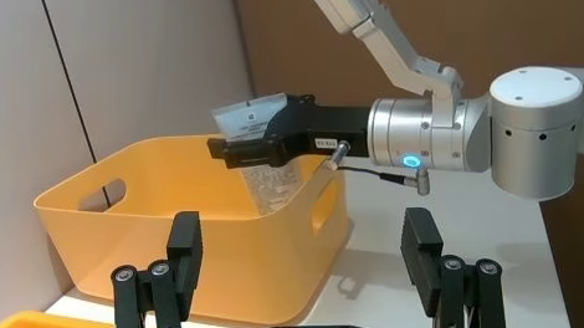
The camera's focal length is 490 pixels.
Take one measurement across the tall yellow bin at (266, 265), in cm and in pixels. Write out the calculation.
True size ≈ 32.2 cm
Edge pixels: (39, 196), (338, 250)
Size in the image = sqrt((338 - 39)^2 + (250 - 196)^2) = 304 px
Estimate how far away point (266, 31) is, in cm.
94.6
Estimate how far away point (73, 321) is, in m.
0.375
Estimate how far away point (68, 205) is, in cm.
54.8
